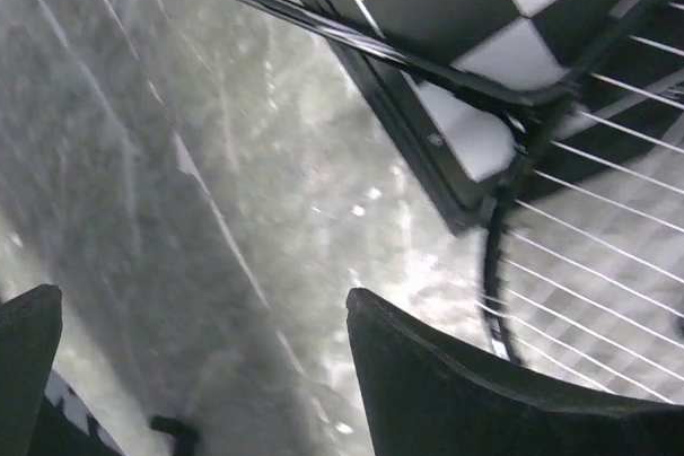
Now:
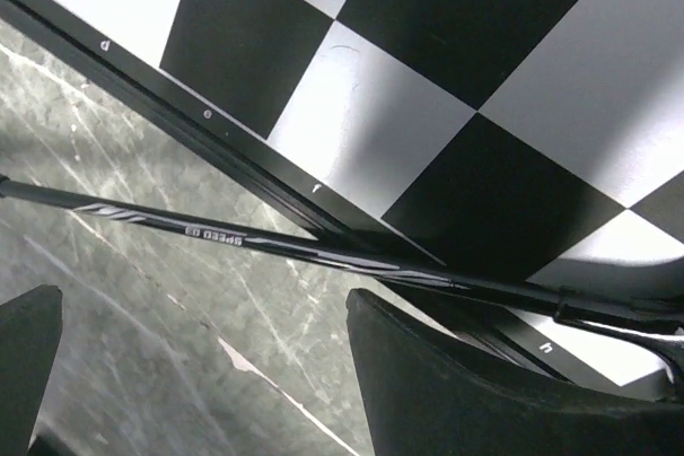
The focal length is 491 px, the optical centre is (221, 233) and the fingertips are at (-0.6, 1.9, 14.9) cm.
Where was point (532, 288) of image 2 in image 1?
[448, 71]
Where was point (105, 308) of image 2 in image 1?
[84, 88]
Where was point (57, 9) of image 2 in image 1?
out of view
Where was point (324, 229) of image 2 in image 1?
[314, 2]
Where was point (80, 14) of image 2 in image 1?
out of view
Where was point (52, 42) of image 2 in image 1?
out of view
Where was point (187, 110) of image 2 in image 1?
out of view
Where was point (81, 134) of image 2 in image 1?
out of view
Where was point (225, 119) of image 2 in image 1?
out of view
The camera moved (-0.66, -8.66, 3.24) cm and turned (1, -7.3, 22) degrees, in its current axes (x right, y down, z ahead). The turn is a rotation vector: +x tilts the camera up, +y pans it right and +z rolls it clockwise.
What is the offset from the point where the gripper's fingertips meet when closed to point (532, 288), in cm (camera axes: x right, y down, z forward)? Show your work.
Same point in image 1: (448, 71)
Lens distortion: small
Corrected for the turn = (448, 71) rotated by (-1, 7.3, -22) degrees = (443, -18)
Disparity in y = -18 - 288 = -306 px
Pixels from centre = -18 - 233 = -251 px
Depth = (focal length × move down - pixels from centre × move ahead) / disparity = (491 × (-8.66) - (-251) × 3.24) / (-306) = (-4252.06 - (-813.24)) / (-306) = -3438.82 / (-306) = 11.2 cm
Right of the camera = (x - centre x) × depth / focal length = (532 - 221) × 11.2 / 491 = 7.1 cm
Down from the camera = (y - centre y) × depth / focal length = (288 - 233) × 11.2 / 491 = 1.3 cm
From the fingertips = (right, down, depth) - fingertips = (7.1, 1.3, 11.2) - (-0.6, 1.9, 14.9) = (7.7, -0.6, -3.7) cm
Between the fingers? no
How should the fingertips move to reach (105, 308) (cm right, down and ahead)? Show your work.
Same point in image 1: (84, 88)
Lens distortion: small
Corrected for the turn = (84, 88) rotated by (-1, 7.3, -22) degrees = (108, 150)
Disparity in y = 150 - 308 = -158 px
Pixels from centre = 150 - 233 = -83 px
Depth = (focal length × move down - pixels from centre × move ahead) / disparity = (491 × (-8.66) - (-83) × 3.24) / (-158) = (-4252.06 - (-268.92)) / (-158) = -3983.14 / (-158) = 25.2 cm
Right of the camera = (x - centre x) × depth / focal length = (105 - 221) × 25.2 / 491 = -6.0 cm
Down from the camera = (y - centre y) × depth / focal length = (308 - 233) × 25.2 / 491 = 3.8 cm
From the fingertips = (right, down, depth) - fingertips = (-6.0, 3.8, 25.2) - (-0.6, 1.9, 14.9) = (-5.4, 1.9, 10.3) cm
Between the fingers? no
